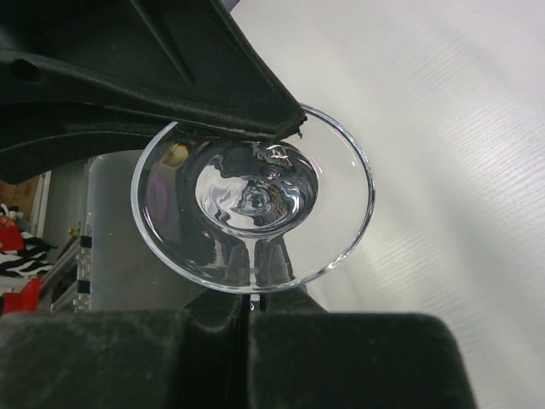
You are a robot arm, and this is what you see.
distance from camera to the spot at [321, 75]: 16.9 inches
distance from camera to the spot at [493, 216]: 10.3 inches
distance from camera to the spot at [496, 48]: 11.5 inches
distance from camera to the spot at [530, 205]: 9.7 inches
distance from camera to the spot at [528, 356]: 8.9 inches
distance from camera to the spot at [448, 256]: 10.9 inches
